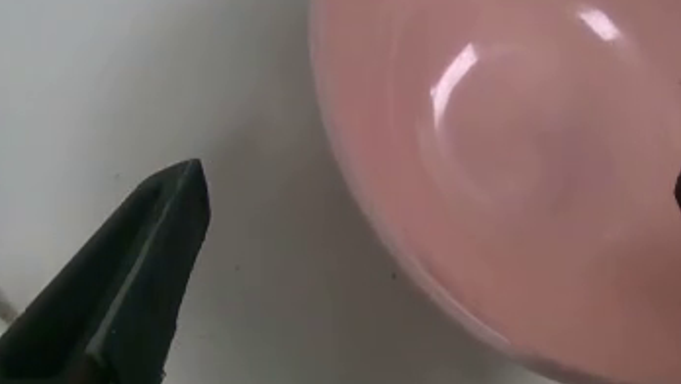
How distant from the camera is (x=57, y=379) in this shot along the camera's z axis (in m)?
0.08

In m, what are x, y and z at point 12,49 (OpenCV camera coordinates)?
(-0.093, -0.041, 0.192)

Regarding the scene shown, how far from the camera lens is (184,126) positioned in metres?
0.19

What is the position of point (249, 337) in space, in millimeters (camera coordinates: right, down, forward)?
(-25, 41, 181)

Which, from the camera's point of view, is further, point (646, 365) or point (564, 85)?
point (564, 85)

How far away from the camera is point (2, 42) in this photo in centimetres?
19.2

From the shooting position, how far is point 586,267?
0.558 feet

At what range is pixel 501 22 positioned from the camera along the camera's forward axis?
19.1cm

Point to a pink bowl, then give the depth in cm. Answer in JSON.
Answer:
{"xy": [617, 102], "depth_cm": 19.5}

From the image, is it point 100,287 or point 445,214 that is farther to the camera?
point 445,214

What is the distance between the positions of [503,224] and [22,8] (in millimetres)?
153

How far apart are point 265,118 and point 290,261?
0.144 feet

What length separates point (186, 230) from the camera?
118mm

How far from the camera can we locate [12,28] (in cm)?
19.4

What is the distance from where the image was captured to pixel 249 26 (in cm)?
20.3

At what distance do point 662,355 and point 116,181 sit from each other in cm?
14.9

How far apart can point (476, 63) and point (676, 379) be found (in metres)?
0.10

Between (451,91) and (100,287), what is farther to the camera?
(451,91)
